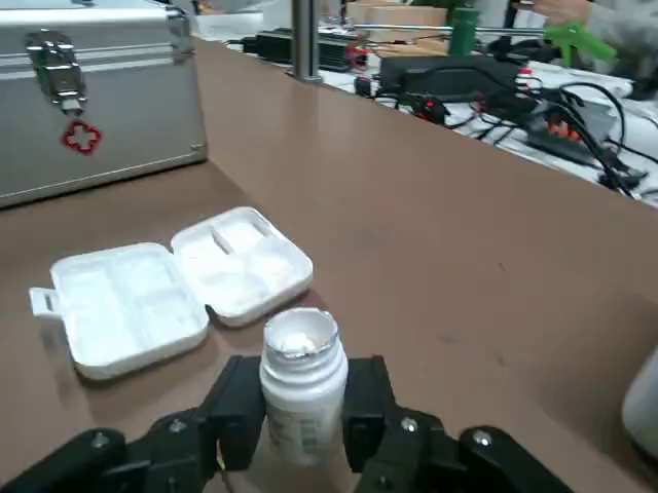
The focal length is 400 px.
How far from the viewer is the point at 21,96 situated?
0.33m

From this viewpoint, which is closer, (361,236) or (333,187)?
(361,236)

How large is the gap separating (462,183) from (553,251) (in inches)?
5.33

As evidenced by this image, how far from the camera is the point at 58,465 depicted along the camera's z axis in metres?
0.08

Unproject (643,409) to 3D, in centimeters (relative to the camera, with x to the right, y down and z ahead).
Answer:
(15.3, 7.8, 19.4)

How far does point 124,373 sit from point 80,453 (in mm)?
161

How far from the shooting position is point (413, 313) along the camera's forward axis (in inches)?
11.04

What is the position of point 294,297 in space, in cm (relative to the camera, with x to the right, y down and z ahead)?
(-2.6, 3.3, 27.8)

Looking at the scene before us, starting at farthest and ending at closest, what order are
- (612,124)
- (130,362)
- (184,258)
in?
(612,124) > (184,258) > (130,362)

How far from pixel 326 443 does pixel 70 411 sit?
162 mm

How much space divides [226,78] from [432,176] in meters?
0.52

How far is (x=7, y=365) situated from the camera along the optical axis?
232mm

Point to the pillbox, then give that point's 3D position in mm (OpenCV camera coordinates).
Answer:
(170, 293), at (-110, 29, 269)

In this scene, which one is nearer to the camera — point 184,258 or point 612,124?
point 184,258

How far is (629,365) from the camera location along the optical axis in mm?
250

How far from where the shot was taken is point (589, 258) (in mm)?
341

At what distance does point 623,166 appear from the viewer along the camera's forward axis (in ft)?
1.67

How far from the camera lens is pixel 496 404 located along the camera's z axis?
0.22 m

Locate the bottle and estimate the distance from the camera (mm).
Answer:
(299, 396), 116 mm
